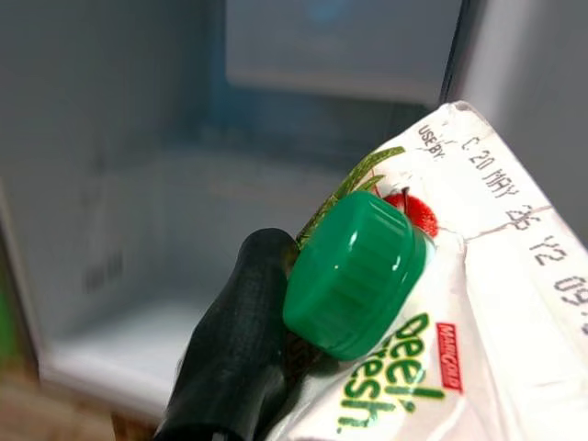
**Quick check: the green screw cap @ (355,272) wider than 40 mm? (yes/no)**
no

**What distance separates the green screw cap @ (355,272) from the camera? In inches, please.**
2.4

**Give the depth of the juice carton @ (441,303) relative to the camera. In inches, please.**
2.4

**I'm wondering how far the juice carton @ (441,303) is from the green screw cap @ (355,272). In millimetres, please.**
15

